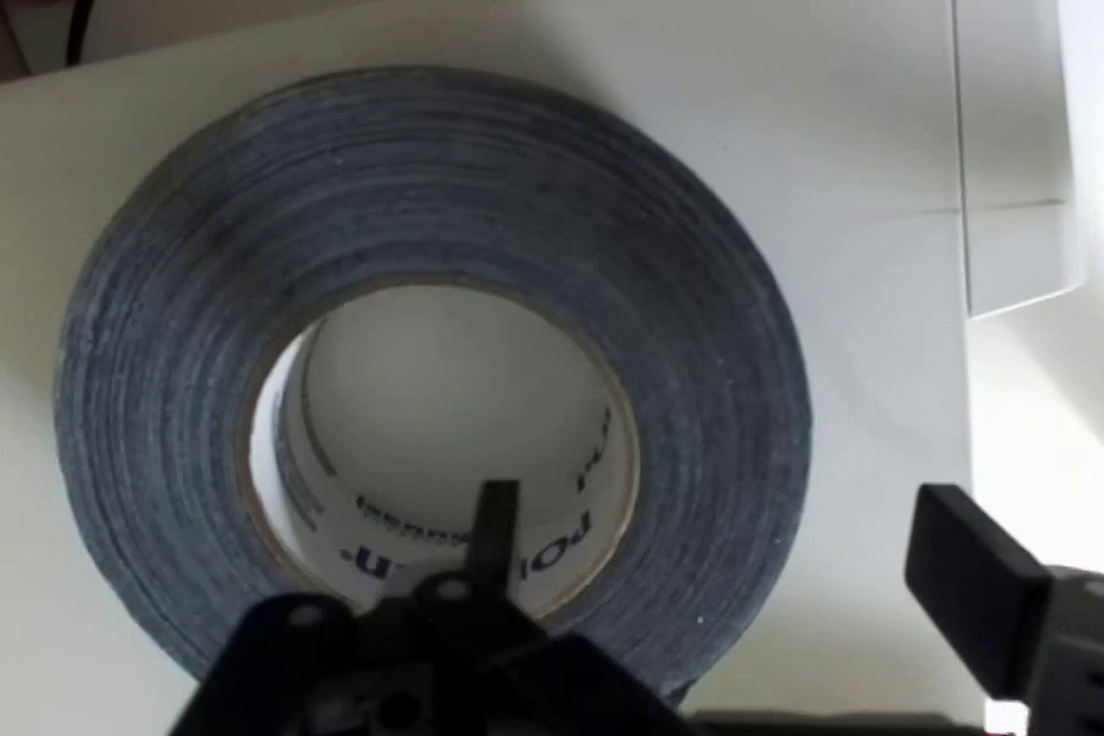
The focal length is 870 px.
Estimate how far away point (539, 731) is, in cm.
8.8
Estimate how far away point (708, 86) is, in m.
0.200
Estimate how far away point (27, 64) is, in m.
0.495
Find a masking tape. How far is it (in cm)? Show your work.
Location: (711, 389)
Edges: (60, 358), (808, 397)
Size in the image = sqrt((808 - 60)^2 + (397 - 358)^2) = 749 px
True size ≈ 15.5 cm
Depth = focal length * true size / size in the image = 870 * 15.5 / 749 = 18.0 cm
